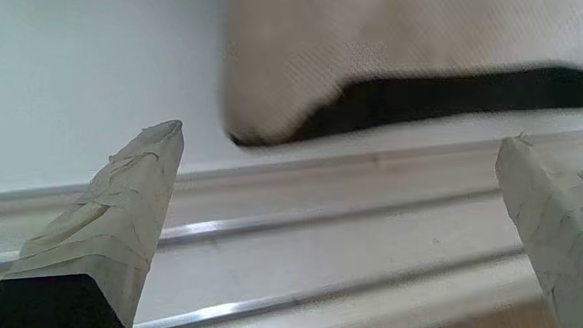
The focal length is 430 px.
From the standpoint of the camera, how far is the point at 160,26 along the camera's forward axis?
0.714 ft

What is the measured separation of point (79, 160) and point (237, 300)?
0.322 ft

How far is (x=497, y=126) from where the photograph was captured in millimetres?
274

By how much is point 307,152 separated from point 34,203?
0.13 metres

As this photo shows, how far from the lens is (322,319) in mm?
220

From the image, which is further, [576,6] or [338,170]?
[338,170]

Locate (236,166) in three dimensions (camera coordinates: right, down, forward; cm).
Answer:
(-2.8, 0.1, 22.1)

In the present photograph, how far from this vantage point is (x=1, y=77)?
19.3cm

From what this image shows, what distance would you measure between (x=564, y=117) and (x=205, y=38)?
0.25 meters

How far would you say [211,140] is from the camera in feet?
0.71

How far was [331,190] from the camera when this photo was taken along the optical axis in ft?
0.77

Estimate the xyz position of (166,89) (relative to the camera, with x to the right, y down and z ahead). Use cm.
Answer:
(-6.2, -3.7, 21.4)

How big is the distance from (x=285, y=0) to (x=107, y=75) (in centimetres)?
10.9

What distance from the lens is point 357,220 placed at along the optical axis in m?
0.23

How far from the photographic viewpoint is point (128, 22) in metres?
0.21

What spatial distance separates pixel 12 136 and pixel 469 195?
244mm

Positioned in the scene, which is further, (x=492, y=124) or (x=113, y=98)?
(x=492, y=124)

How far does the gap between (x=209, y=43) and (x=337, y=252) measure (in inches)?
5.05

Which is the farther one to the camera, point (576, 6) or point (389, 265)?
point (389, 265)

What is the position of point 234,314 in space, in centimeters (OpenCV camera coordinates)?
(-2.7, 7.2, 20.7)

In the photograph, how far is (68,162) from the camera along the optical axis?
0.20 meters
